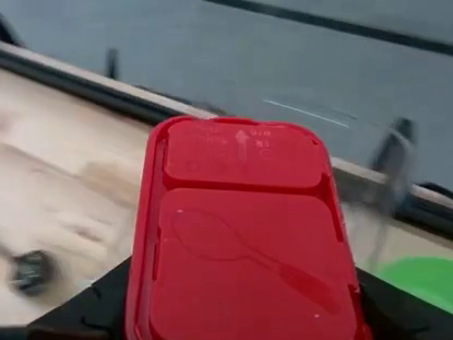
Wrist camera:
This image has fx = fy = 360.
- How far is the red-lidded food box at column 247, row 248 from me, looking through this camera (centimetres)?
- Approx. 7.1 cm
